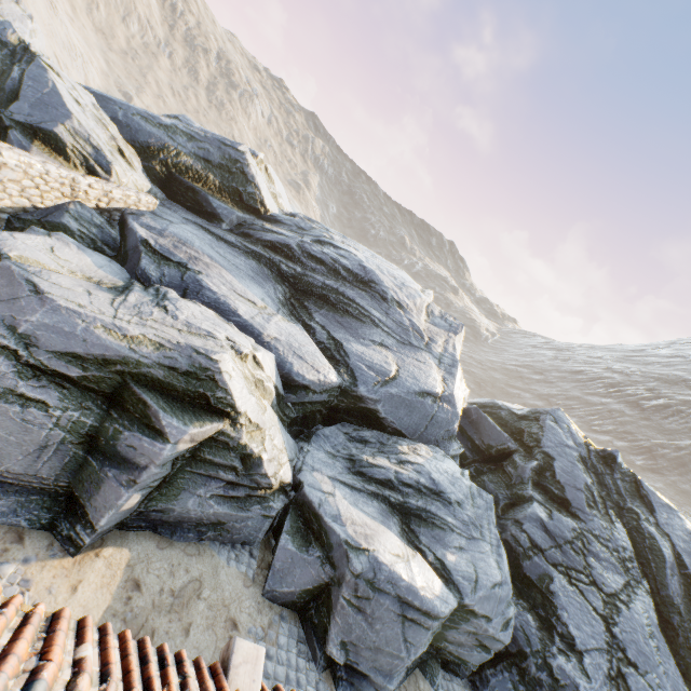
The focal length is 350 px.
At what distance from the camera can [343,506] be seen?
8586 millimetres

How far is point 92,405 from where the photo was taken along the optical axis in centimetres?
589

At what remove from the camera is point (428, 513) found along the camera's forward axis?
9.73 m

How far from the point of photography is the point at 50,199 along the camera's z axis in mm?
10023

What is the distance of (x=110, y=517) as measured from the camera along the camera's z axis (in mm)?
5859

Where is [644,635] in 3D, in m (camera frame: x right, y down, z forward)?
(8.69, 8.44, 10.06)

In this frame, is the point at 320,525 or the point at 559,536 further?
the point at 559,536

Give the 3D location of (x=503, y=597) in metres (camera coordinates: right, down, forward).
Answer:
(4.08, 6.50, 8.91)

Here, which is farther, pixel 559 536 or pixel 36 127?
pixel 559 536

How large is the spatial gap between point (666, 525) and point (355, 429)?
1253 cm

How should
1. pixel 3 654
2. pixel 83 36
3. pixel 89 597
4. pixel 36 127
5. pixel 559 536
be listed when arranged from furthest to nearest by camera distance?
pixel 83 36
pixel 559 536
pixel 36 127
pixel 89 597
pixel 3 654

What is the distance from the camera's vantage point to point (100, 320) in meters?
5.94

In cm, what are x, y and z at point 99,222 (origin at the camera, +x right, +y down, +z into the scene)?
(-800, -399, 1126)

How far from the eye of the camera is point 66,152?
10836 mm

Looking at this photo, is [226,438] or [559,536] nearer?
[226,438]

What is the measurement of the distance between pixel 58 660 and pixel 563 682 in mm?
11813

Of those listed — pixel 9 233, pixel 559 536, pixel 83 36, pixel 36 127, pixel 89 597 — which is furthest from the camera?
pixel 83 36

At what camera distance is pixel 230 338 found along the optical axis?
802 centimetres

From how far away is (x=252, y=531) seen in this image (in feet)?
26.5

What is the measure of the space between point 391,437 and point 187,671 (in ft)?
31.0

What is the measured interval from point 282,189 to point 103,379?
22.7 m

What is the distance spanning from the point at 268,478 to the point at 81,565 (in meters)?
3.45

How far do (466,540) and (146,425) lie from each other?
28.8 feet
